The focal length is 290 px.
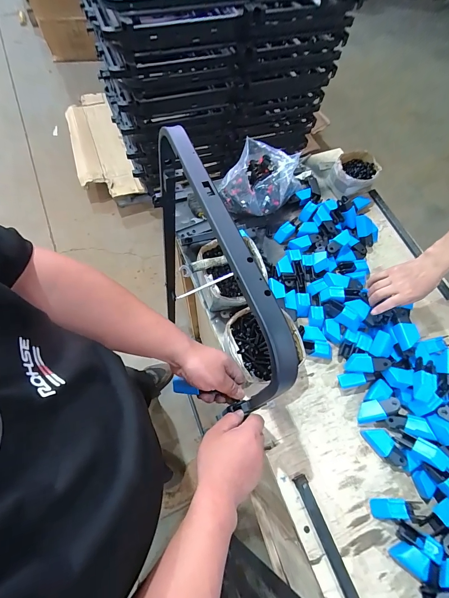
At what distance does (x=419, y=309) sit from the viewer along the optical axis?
726 millimetres

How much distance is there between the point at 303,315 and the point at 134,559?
1.764 feet

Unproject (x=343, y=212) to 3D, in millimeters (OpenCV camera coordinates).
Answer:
(320, -231, 772)

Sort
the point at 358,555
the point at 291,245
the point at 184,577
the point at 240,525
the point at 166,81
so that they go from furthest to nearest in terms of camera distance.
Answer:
the point at 166,81, the point at 240,525, the point at 291,245, the point at 358,555, the point at 184,577

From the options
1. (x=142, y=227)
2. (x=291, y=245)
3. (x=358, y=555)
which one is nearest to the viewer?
(x=358, y=555)

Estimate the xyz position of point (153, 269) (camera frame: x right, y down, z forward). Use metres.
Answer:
(-0.407, -0.171, 1.649)

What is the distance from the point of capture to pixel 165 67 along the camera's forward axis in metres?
1.271

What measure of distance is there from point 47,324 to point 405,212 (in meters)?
2.475

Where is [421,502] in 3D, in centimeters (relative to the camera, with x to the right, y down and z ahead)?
(36.8, 37.9, 53.8)

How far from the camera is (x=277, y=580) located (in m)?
0.668

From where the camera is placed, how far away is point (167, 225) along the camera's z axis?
754mm

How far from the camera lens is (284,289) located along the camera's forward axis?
2.223ft

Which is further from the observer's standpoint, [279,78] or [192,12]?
[279,78]

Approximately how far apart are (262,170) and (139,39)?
892 millimetres

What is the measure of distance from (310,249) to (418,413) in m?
0.440

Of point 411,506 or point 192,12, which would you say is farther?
point 192,12

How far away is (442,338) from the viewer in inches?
25.72

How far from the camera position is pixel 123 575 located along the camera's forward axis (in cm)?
26.2

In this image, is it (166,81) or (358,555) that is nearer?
(358,555)

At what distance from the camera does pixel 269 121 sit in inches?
64.62

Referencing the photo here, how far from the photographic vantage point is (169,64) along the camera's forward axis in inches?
49.89

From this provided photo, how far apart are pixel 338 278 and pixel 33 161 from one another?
2427 millimetres

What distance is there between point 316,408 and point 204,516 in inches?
13.93
